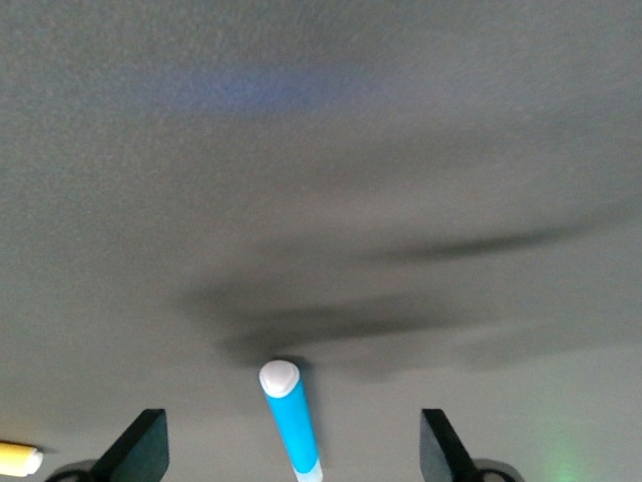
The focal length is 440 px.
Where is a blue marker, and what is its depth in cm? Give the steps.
Location: (292, 426)
Endpoints: (278, 431), (311, 420)
Apparent size = sqrt((311 - 278)^2 + (431 - 420)^2) = 35 px
True size ≈ 1.5 cm
Distance = focal length * true size / apparent size = 440 * 1.5 / 35 = 18.9 cm
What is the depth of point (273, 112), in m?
0.093
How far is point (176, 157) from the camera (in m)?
0.102
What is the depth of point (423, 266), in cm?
12.9
